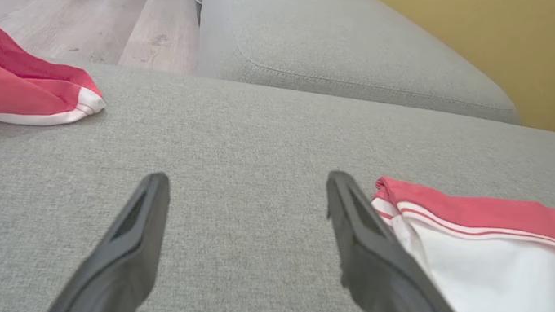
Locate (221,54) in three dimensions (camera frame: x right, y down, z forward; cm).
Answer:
(-10.0, -18.3, 70.4)

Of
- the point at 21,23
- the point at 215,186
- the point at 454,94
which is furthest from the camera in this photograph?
the point at 21,23

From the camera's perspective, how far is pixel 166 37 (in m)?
1.55

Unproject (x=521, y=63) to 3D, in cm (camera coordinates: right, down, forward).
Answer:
(49.0, -18.8, 82.8)

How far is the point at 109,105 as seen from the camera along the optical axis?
31.6 cm

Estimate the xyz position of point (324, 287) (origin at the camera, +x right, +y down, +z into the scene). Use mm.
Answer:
(25, 71, 217)

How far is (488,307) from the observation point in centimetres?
22.2

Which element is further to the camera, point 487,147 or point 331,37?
point 331,37

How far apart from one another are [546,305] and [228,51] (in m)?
0.57

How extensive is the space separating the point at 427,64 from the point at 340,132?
45.1cm

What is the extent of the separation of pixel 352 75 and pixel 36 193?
0.53 metres

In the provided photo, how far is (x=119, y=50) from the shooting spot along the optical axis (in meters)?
1.35

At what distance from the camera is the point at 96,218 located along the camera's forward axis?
214 mm

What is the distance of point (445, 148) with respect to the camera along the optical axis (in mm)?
393

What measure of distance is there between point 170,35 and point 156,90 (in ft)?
4.42

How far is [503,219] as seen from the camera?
27.4 centimetres

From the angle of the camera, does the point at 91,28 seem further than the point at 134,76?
Yes

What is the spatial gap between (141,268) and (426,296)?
5.5 centimetres

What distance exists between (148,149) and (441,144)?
27.8 centimetres

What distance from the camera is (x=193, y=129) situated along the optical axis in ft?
1.03

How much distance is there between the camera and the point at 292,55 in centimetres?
64.4

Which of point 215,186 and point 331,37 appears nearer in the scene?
point 215,186

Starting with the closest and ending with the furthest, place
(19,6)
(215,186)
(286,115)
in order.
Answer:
1. (215,186)
2. (286,115)
3. (19,6)
